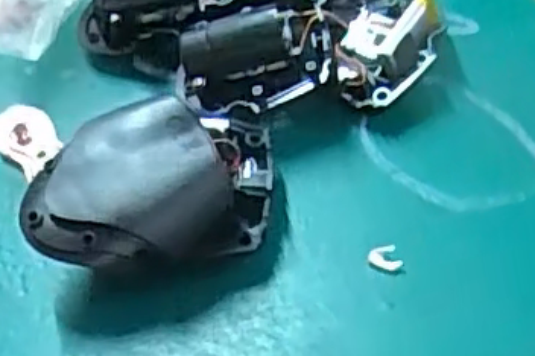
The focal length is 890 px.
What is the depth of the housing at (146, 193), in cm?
27.6
